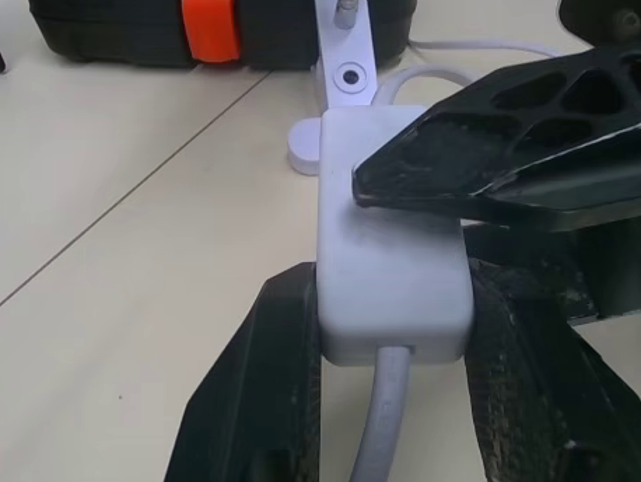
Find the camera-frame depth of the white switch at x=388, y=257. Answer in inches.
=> 3
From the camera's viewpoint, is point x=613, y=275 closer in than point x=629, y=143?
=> No
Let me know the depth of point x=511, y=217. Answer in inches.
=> 3
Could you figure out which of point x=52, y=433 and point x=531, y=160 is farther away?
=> point x=52, y=433
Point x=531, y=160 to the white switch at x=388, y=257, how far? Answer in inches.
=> 1
